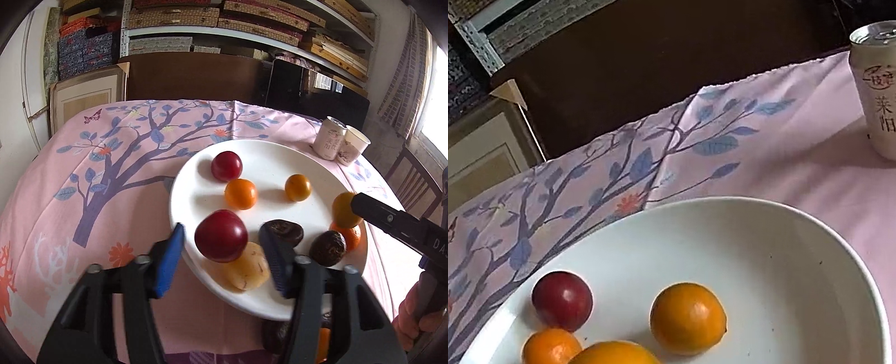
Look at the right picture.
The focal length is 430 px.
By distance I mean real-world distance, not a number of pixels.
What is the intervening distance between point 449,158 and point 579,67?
50.5 cm

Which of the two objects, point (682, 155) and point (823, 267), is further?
point (682, 155)

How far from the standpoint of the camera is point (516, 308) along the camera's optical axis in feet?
0.909

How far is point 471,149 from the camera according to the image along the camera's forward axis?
118.4cm

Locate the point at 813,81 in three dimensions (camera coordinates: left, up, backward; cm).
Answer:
(-15.2, 11.3, -43.4)

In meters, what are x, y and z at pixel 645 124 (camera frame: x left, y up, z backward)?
(0.031, 0.071, -0.525)

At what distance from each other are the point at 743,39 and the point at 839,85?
658mm

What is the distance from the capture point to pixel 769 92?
17.92 inches

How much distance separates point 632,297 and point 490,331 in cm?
10.3

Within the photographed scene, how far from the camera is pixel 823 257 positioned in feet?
0.662

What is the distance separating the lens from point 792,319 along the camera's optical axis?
202 millimetres

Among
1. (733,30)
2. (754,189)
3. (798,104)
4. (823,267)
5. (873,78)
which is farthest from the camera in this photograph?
(733,30)

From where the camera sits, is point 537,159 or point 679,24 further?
point 537,159

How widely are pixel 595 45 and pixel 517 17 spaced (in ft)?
0.840

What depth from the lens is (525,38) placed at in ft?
3.705

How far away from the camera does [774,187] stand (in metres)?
0.315

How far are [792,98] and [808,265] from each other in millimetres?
255

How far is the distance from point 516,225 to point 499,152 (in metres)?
0.783

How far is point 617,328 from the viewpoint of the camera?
25.1 centimetres

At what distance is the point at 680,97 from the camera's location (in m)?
1.099

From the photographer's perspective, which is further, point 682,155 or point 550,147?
point 550,147

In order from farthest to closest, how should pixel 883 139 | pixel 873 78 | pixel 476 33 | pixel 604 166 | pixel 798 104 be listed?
1. pixel 476 33
2. pixel 604 166
3. pixel 798 104
4. pixel 883 139
5. pixel 873 78

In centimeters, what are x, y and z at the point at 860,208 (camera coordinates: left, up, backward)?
(-12.2, -1.2, -25.7)
